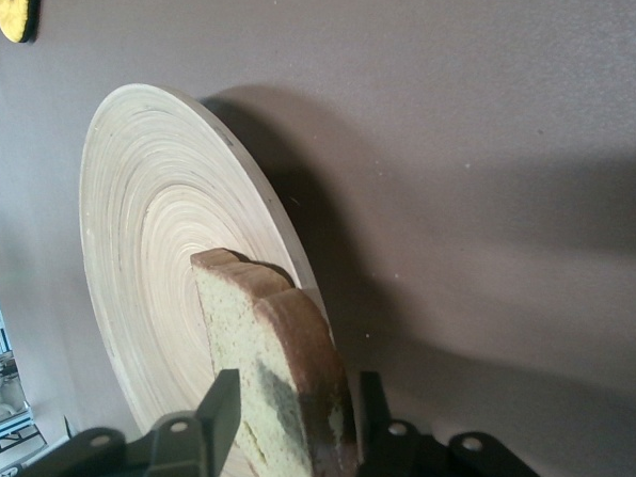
how far is the surface at (32, 318) from the surface at (105, 401) in real life
[mm] Tell me briefly.
Just about 415 mm.

Please tell me the depth of the surface at (555, 300) as seen from the camera. [mm] Tell me briefly.
The camera is 138 mm from the surface at (555, 300).

When you look at this picture and think about how far things are from the camera, which would you say is nearer, the surface at (388, 435) or the surface at (364, 15)? Tell me briefly.
That would be the surface at (388, 435).

Depth of the surface at (105, 401) from the viewer (mm)? Tell me briefly.
Approximately 598 mm.

The surface at (95, 31) is how far from the camera (mm)? Tell me briefly.
Depth: 357 mm.

Estimate the true distance between the surface at (364, 15) and the surface at (555, 300). [mm] Tell me briefly.
~132 mm

